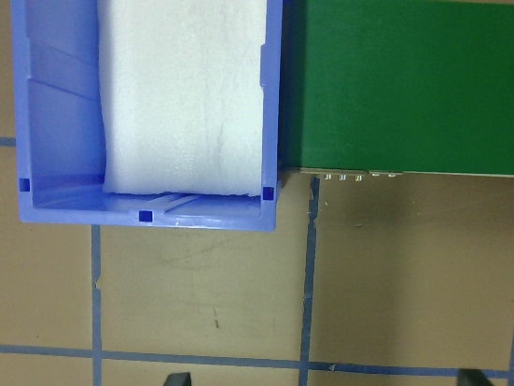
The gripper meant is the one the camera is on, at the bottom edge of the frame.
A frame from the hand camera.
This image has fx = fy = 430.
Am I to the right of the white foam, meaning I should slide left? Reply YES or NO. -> YES.
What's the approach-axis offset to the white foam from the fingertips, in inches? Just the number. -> 11.1
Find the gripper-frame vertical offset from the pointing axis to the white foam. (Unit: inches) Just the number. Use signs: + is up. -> 6.1
